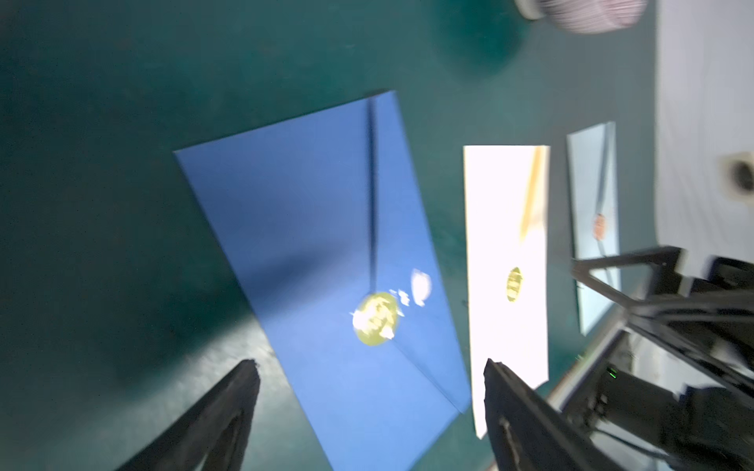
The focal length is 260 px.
- Is the round gold seal thinner than 0.5in across? (Y/N)
- N
- So if the blue envelope at <326, 228> were to go to where the round gold seal at <375, 318> is, what's that move in the camera's left/right, up/down and forward/back? I need it in inches.
- 1in to the right, 2in down and 1in forward
